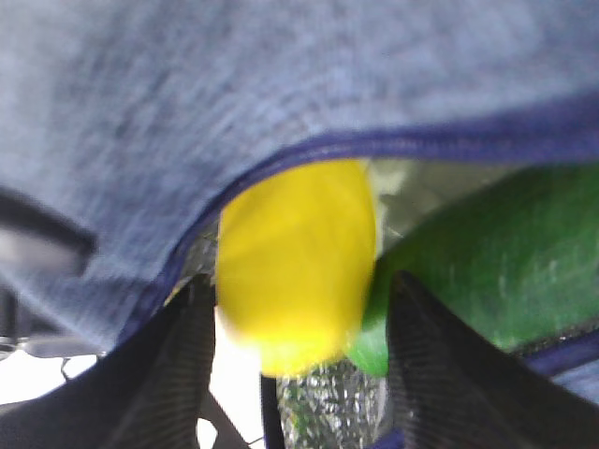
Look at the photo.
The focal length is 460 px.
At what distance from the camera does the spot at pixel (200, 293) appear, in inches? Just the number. 4.1
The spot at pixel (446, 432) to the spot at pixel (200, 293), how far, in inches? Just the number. 2.3
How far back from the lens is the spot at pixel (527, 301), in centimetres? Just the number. 10.7
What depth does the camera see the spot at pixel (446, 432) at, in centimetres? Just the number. 7.7
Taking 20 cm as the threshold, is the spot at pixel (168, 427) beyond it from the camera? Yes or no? no
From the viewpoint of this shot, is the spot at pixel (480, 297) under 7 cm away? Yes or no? no
